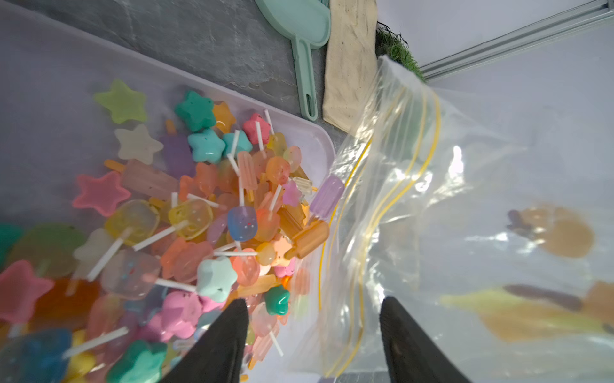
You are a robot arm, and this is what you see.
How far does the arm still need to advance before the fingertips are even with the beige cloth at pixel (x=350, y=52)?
Roughly 12in ahead of the tips.
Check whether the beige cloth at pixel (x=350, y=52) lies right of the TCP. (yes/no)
yes
